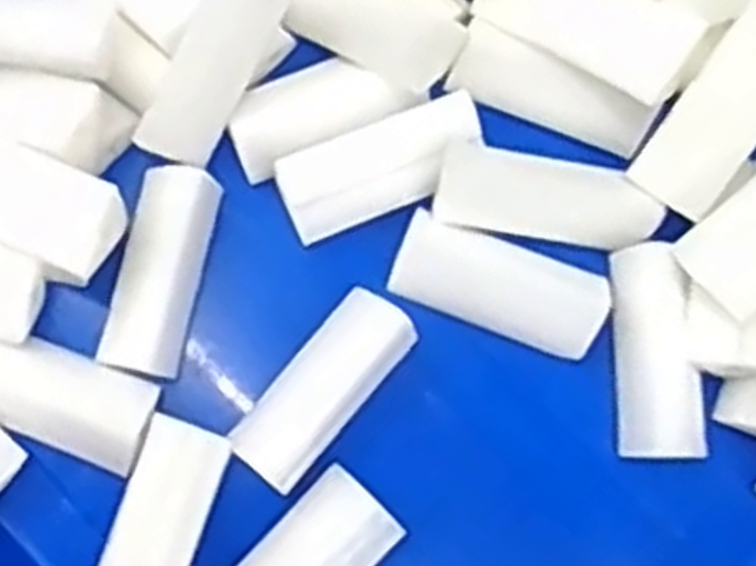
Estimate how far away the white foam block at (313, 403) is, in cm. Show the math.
Edge pixels: (393, 303), (253, 470)
Actual size ≈ 4.7 cm
Size in pixels = √((393 - 253)² + (470 - 303)²) = 218 px
Focal length ≈ 1150 px
Depth = focal length × actual size / size in pixels = 1150 × 4.7 / 218 = 24.8 cm
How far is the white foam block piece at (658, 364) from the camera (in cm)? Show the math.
Edge pixels: (653, 242), (662, 459)
Actual size ≈ 4.7 cm
Size in pixels = √((662 - 653)² + (459 - 242)²) = 217 px
Depth = focal length × actual size / size in pixels = 1150 × 4.7 / 217 = 24.9 cm
